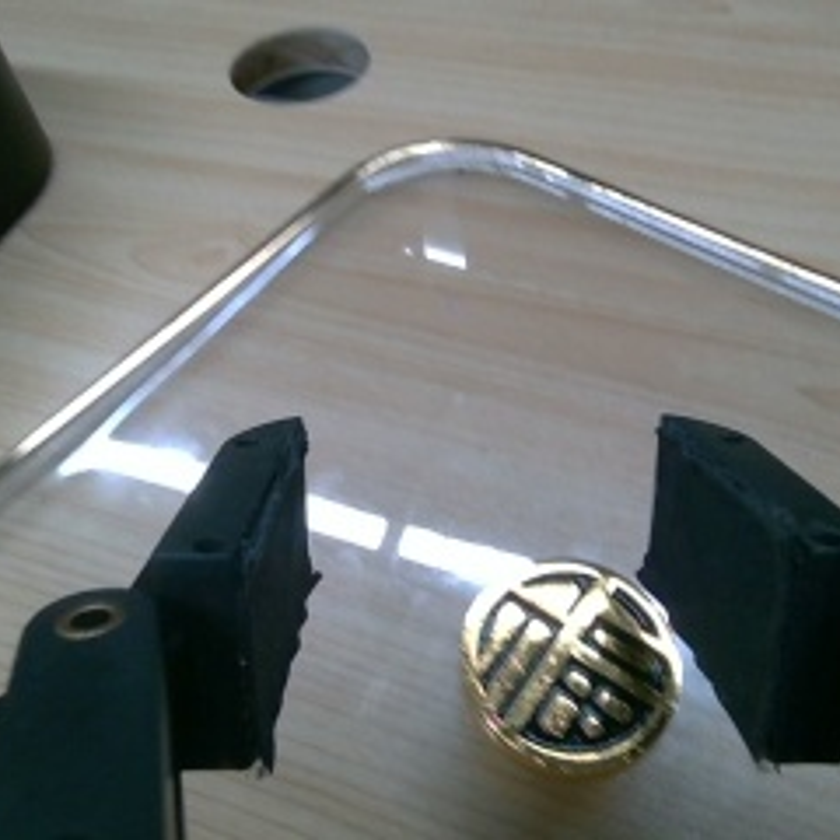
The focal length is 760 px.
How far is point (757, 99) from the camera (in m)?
0.242
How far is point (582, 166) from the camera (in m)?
0.228
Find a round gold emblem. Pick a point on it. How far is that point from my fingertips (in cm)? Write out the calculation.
Where the fingertips would meet: at (475, 464), depth ≈ 11.2 cm
Round gold emblem: at (572, 663), depth ≈ 12.8 cm
Ahead = object depth − fingertip depth = 12.8 − 11.2 = 1.6 cm
Right of the fingertips ≈ 1.8 cm
Down from the fingertips ≈ 3.5 cm
Total distance = √(ahead² + right² + down²) = √(1.6² + 1.8² + 3.5²) = 4.2 cm
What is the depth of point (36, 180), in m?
0.233
